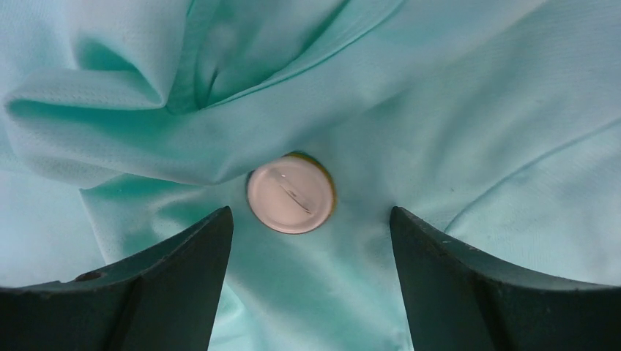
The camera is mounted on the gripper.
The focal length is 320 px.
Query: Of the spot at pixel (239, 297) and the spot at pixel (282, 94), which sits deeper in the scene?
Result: spot at pixel (239, 297)
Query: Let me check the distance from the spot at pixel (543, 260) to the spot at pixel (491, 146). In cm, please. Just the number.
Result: 7.3
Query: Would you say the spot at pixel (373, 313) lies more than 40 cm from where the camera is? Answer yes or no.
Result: no
